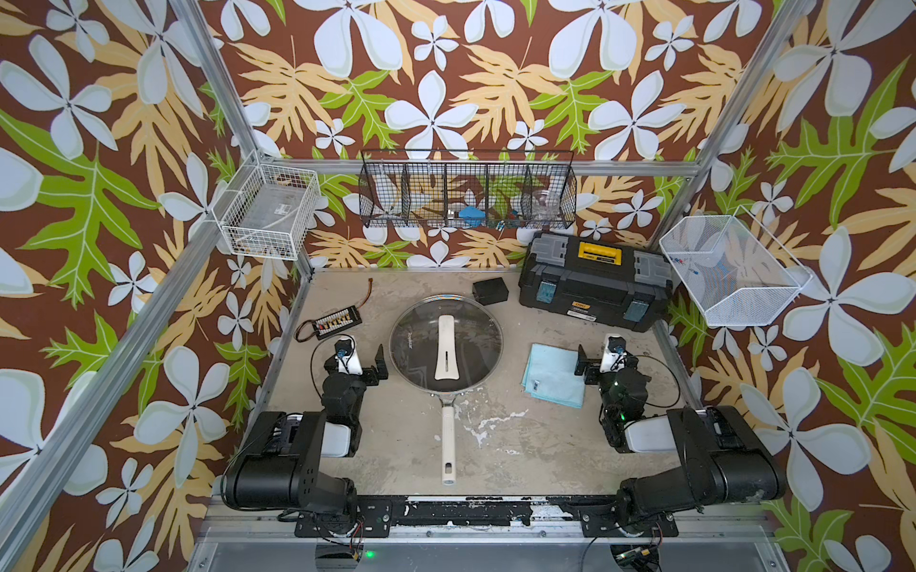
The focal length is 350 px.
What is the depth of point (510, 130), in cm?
88.9
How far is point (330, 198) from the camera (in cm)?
105.0
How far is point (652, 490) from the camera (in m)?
0.61
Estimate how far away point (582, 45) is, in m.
0.75
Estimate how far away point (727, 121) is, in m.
0.85
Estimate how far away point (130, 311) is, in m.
0.58
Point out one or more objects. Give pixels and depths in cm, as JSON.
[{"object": "blue object in basket", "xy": [473, 216], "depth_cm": 96.4}, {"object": "black base rail", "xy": [596, 515], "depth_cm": 75.6}, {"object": "black wire basket", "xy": [447, 188], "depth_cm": 98.6}]
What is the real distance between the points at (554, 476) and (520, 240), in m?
0.71
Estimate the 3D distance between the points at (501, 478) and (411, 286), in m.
0.66
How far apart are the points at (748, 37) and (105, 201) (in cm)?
124.8
